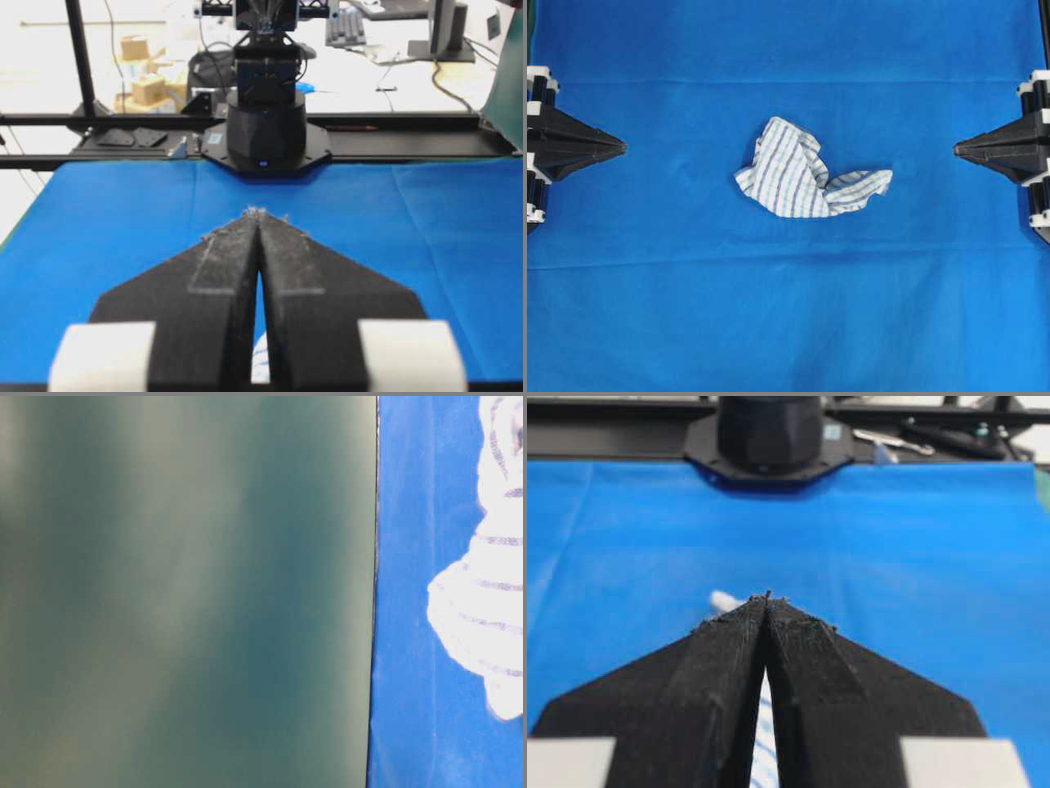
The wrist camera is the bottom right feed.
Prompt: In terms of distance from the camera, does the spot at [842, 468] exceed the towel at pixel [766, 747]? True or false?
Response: true

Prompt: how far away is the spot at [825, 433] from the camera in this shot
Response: approximately 86.0 centimeters

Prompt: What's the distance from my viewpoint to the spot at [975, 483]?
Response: approximately 78.8 centimeters

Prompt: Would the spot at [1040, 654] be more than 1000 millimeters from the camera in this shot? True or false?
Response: false

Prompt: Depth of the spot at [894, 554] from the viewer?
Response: approximately 67.0 centimeters

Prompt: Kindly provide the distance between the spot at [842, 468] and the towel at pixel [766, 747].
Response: approximately 45.8 centimeters

